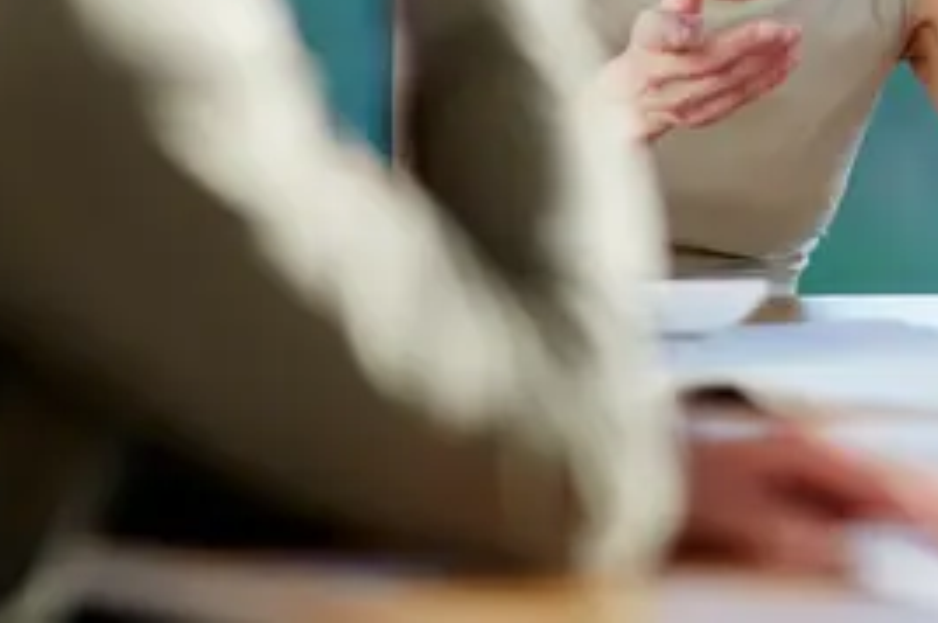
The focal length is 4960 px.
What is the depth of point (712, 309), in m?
2.017
